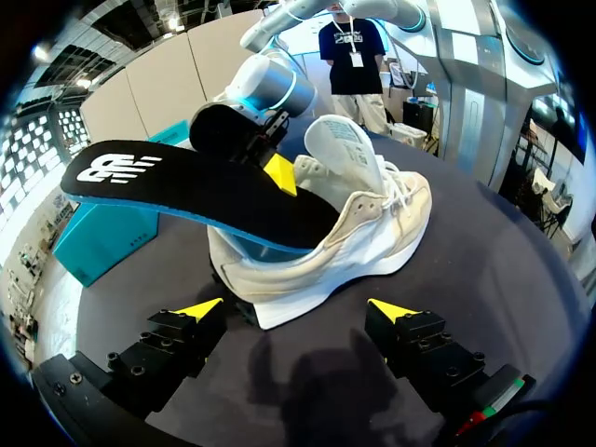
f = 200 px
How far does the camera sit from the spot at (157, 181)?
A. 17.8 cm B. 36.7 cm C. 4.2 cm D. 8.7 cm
D
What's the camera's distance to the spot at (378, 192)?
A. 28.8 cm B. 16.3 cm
B
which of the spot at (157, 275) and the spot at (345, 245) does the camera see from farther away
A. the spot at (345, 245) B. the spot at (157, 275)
B
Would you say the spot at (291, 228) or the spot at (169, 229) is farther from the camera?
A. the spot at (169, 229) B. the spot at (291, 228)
A
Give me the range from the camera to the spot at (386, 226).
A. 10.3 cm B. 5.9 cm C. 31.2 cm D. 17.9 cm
D
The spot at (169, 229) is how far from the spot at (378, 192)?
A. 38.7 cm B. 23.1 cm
A
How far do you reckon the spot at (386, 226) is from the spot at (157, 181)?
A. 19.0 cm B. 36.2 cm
A
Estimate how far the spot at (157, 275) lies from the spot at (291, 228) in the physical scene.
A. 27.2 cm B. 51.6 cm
A
